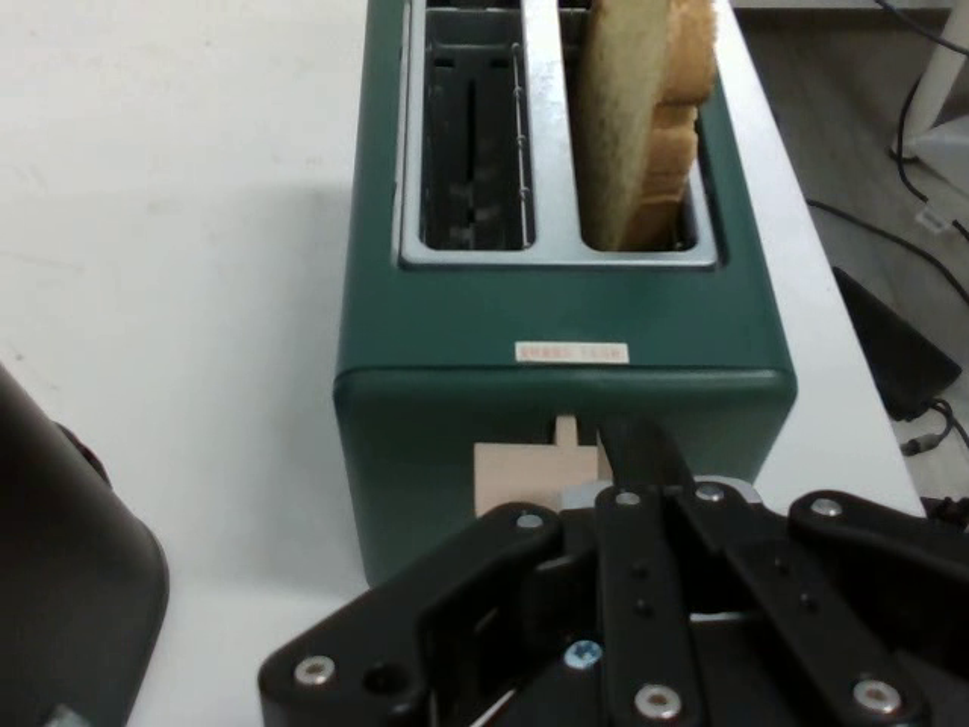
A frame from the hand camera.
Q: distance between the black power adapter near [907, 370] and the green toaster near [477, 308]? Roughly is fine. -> Approximately 916 millimetres
